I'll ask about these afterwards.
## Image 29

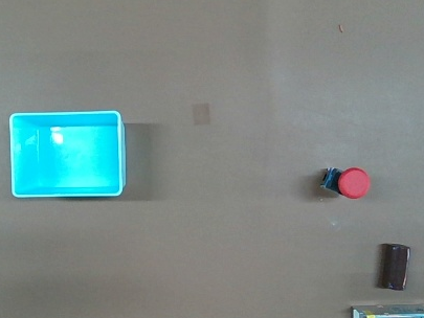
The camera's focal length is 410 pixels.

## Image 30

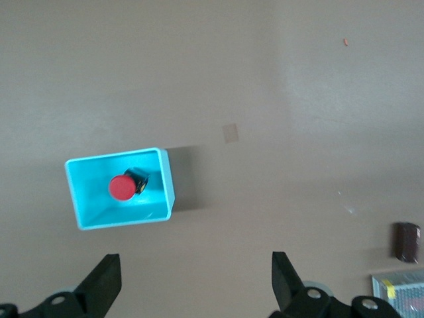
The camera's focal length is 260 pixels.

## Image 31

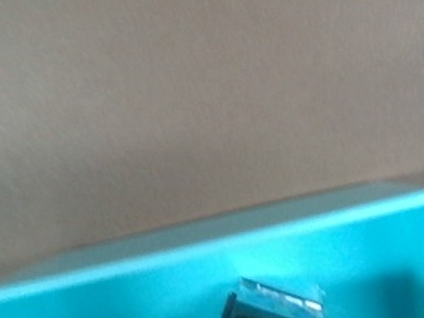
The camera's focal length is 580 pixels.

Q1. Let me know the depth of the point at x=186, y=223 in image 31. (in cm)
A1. Roughly 21 centimeters.

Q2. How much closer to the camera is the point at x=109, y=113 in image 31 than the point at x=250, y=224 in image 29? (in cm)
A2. 38 centimeters.

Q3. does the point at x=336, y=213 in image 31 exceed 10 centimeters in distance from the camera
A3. Yes.

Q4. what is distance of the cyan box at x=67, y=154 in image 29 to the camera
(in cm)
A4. Roughly 57 centimeters.

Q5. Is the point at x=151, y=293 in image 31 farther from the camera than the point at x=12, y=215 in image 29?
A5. No.

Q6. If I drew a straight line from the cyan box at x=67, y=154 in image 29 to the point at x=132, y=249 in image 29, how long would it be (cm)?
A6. Roughly 17 centimeters.

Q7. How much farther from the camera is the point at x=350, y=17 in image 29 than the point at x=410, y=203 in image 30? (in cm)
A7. 17 centimeters.

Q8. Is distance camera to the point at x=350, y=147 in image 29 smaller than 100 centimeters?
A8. Yes.

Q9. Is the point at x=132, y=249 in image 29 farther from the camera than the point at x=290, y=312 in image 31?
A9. Yes.

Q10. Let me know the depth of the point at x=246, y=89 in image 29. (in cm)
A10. Roughly 59 centimeters.

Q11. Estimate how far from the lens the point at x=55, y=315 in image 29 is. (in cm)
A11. Roughly 56 centimeters.

